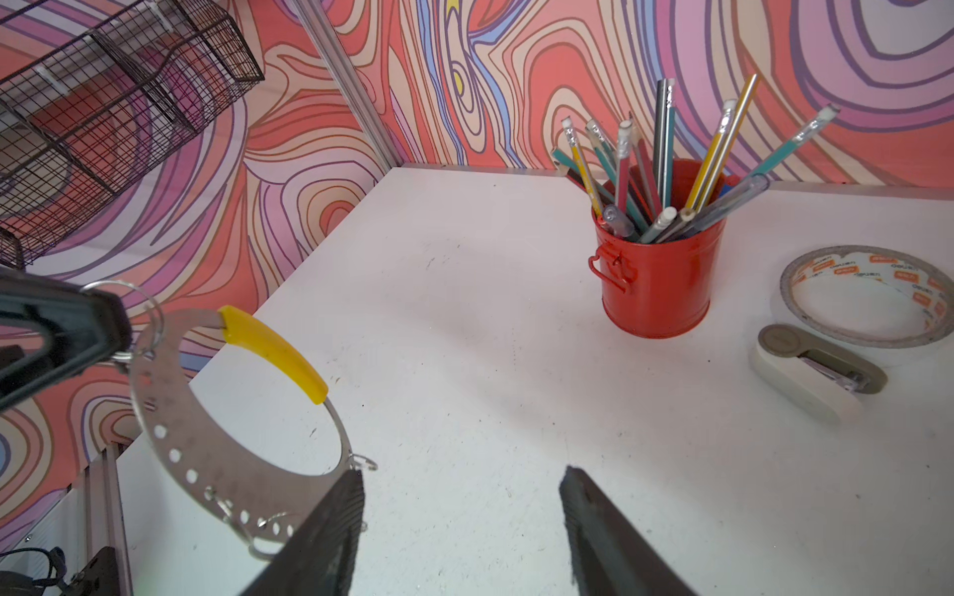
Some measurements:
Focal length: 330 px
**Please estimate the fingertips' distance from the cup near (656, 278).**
9.1 inches

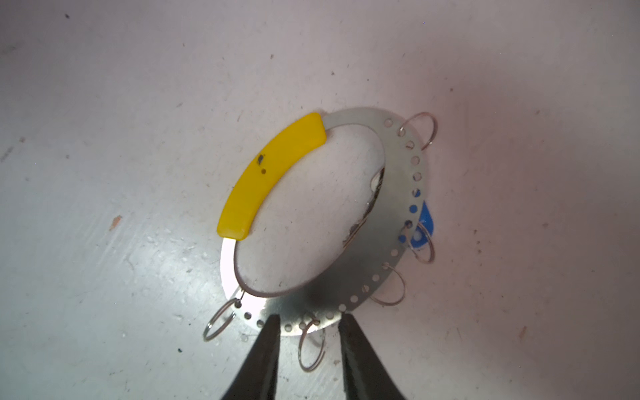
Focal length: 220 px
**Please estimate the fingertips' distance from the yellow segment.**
3.0 inches

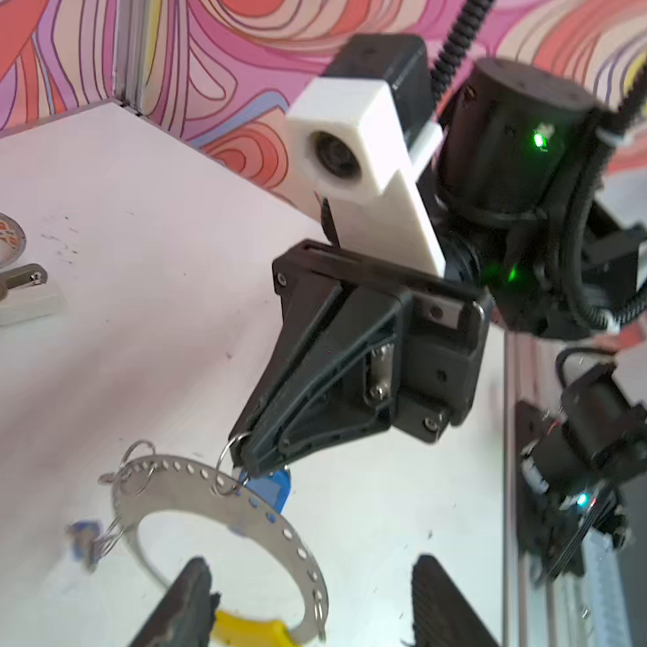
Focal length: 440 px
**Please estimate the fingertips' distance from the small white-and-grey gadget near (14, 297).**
15.3 inches

